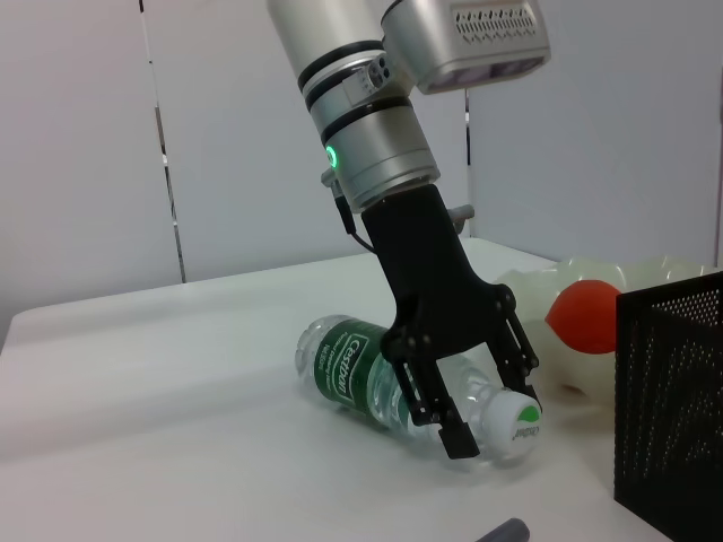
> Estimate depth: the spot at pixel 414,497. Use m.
0.371 meters or so.
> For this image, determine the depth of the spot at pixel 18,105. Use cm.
Approximately 77.1 centimeters.
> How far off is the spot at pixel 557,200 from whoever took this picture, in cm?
Close to 80.9 centimeters.
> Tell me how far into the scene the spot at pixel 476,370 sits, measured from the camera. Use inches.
Somewhere near 16.1 inches.
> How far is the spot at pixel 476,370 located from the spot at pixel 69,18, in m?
Close to 0.638 meters.
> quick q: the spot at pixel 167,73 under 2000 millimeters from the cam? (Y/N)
Y
